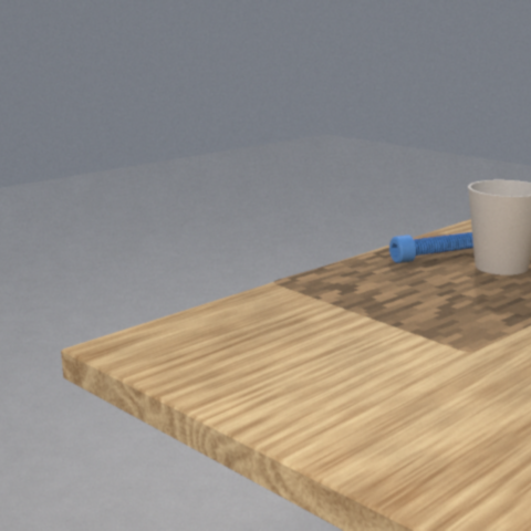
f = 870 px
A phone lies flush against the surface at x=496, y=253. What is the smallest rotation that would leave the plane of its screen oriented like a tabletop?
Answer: 82°
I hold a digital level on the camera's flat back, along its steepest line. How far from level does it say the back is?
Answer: 72°
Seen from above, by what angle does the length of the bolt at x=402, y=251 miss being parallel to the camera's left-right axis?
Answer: 20°
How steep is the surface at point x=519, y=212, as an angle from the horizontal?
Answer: 82°
